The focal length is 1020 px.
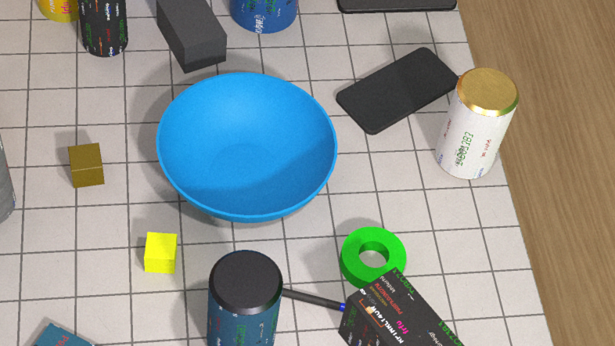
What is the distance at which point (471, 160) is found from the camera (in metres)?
1.110

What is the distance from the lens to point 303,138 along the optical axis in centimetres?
112.8

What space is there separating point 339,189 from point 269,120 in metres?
0.112

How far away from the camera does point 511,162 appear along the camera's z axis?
2232mm

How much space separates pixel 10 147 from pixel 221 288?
350 millimetres

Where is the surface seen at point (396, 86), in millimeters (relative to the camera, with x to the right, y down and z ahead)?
(104, -102, 1203)

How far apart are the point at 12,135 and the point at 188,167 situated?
0.199 metres

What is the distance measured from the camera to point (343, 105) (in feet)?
3.872

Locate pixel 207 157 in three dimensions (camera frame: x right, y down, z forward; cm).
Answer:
(-10.9, -1.7, 112.1)

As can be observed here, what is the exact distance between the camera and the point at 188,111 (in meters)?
1.117

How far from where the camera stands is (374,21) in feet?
4.172

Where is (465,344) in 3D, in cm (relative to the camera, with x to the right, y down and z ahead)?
(15.9, 17.2, 102.6)

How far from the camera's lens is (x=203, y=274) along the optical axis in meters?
1.043

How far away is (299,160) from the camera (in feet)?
3.684

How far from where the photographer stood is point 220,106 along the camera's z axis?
1137 mm
